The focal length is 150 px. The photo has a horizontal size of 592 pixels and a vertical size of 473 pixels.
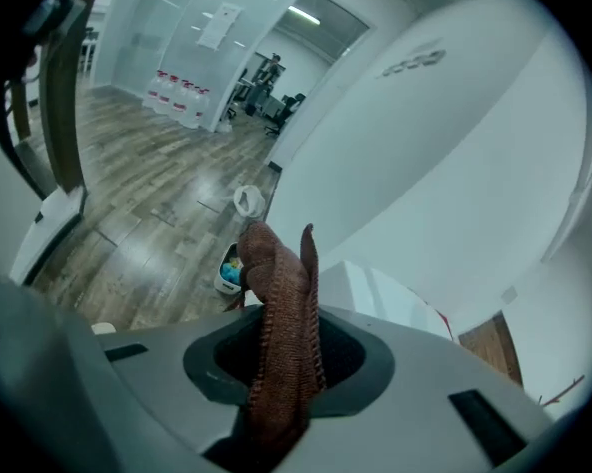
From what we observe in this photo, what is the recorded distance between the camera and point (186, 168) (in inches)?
43.56

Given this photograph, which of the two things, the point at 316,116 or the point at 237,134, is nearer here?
the point at 316,116

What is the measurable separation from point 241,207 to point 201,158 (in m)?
0.761

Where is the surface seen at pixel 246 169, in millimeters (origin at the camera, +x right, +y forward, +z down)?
(-597, 1676, -812)

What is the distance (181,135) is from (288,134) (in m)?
1.340

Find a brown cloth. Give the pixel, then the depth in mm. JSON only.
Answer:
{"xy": [282, 303], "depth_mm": 80}

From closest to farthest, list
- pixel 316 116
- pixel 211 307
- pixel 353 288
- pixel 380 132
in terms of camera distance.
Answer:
1. pixel 353 288
2. pixel 380 132
3. pixel 211 307
4. pixel 316 116

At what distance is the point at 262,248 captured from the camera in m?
0.109

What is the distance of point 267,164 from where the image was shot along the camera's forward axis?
81.14 inches

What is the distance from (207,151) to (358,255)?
1.867 metres

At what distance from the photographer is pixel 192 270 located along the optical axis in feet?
2.474

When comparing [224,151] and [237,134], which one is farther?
[237,134]

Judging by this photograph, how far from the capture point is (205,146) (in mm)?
1443

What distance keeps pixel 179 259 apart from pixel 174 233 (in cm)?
18.3

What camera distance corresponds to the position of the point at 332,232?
391 mm

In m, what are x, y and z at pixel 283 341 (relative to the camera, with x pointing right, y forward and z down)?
(-0.006, 0.071, 0.055)

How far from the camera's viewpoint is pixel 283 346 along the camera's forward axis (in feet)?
0.229

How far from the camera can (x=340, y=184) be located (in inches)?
18.29
